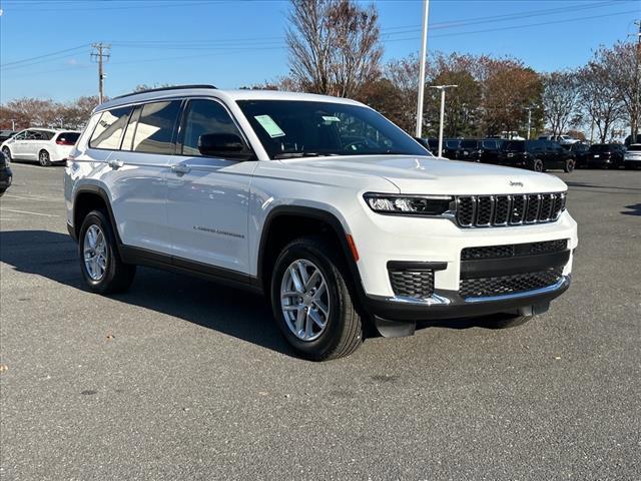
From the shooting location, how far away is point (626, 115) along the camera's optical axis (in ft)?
188

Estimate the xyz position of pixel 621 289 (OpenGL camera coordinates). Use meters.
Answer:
(3.08, -0.50, -6.80)

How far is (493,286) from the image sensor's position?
4.17 meters

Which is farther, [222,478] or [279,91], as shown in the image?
[279,91]

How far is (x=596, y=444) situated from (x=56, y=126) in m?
80.8

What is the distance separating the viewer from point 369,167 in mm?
4445

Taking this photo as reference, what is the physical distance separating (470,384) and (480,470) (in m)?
1.07

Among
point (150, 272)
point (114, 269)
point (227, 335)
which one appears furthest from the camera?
point (150, 272)

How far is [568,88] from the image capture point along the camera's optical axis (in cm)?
6062

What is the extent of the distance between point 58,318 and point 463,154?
107ft

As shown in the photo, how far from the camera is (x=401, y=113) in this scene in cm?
4941

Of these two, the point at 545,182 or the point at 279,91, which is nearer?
the point at 545,182

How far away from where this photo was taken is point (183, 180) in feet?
17.6

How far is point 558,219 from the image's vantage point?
4.66 meters

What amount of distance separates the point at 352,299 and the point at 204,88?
96.3 inches

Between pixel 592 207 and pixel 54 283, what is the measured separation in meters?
12.6

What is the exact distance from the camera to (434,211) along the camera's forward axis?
3980 millimetres

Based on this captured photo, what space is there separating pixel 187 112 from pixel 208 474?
3.41 m

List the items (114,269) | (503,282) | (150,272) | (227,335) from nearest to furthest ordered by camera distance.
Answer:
(503,282) → (227,335) → (114,269) → (150,272)

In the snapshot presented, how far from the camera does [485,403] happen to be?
3.83 m

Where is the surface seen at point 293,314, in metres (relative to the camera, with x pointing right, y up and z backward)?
(-0.19, -0.51, -4.65)

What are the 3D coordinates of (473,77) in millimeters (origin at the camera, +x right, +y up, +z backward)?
(12182, 12980, -53094)

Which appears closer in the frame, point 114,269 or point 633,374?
point 633,374
